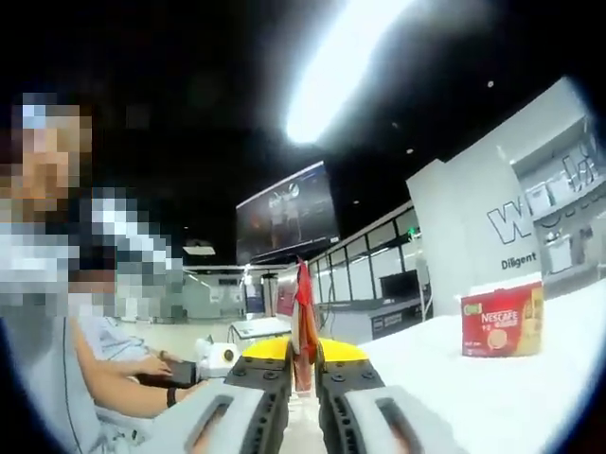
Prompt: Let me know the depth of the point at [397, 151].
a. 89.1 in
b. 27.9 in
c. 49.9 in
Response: a. 89.1 in

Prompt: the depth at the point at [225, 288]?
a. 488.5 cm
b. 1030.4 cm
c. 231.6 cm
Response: a. 488.5 cm

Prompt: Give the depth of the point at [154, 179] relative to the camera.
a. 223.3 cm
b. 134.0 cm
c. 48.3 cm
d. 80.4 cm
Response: a. 223.3 cm

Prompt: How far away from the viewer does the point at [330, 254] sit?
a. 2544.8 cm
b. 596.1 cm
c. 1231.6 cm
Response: b. 596.1 cm

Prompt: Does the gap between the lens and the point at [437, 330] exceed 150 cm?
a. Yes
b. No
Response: b. No

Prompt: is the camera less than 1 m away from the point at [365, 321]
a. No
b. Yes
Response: a. No

